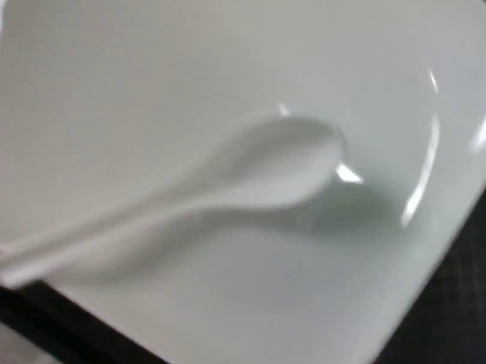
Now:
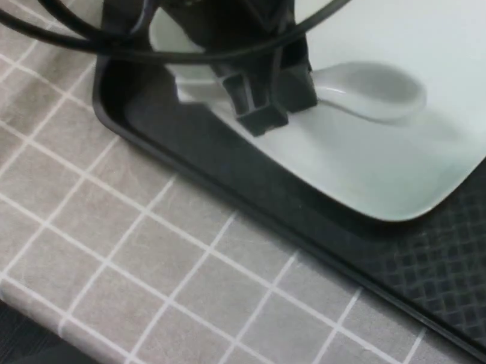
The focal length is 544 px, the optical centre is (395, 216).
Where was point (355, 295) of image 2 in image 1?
out of view
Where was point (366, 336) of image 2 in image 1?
out of view
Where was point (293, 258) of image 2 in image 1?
out of view
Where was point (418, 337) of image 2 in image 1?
out of view
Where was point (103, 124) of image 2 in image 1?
out of view
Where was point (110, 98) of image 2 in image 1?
out of view
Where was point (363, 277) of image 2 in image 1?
out of view
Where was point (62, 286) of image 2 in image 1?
out of view
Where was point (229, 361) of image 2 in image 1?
out of view
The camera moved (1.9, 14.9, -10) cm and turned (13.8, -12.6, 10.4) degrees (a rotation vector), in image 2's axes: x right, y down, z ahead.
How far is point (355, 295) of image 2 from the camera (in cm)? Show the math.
Match in image 1: out of view, so can't triangulate
Depth: about 34.8 cm
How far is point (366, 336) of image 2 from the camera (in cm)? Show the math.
Match in image 1: out of view, so can't triangulate
Depth: about 34.1 cm
